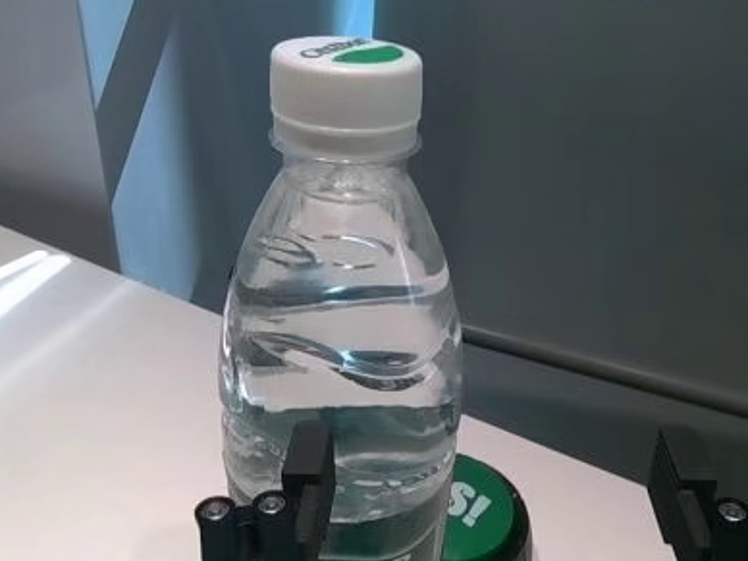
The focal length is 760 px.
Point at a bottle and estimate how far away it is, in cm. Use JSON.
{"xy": [340, 315], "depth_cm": 15.1}
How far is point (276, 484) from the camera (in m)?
0.18
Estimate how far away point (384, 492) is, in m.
0.17
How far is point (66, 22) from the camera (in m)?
0.48
